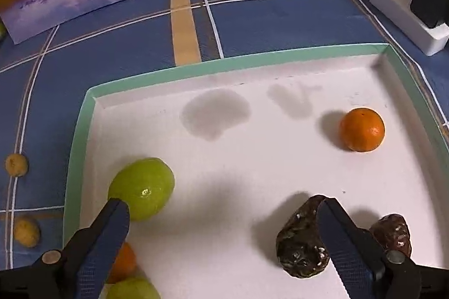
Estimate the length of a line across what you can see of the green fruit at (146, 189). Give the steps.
Actual size ≈ 3.7 cm
Opposite edges: (123, 168), (163, 205)
Apparent size = √((163 − 123)² + (205 − 168)²) = 54 px
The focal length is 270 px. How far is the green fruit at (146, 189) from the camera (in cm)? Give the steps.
Distance from the camera = focal length × actual size ÷ apparent size = 270 × 3.7 ÷ 54 = 18.5 cm
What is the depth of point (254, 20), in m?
0.283
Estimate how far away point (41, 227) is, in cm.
19.5
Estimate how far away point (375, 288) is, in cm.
6.0
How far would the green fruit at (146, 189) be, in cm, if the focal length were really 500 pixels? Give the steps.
Distance from the camera = focal length × actual size ÷ apparent size = 500 × 3.7 ÷ 54 = 34.3 cm
